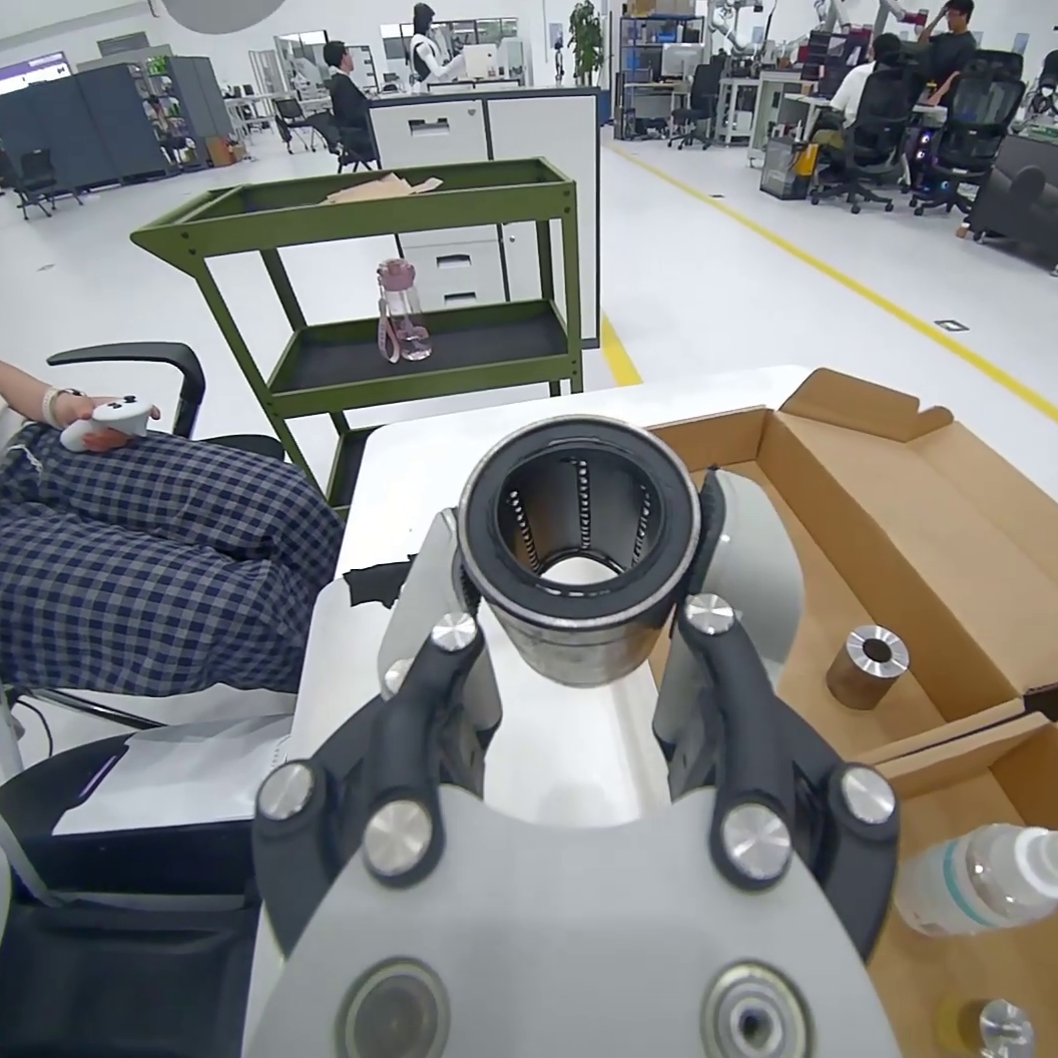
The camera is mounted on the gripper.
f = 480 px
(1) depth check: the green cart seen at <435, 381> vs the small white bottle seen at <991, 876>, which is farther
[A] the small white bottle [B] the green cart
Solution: B
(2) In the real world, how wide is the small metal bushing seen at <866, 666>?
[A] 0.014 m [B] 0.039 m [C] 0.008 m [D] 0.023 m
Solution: B
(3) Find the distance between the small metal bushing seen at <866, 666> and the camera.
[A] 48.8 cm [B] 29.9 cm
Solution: B
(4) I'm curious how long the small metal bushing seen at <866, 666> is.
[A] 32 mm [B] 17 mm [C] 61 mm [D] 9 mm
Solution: C
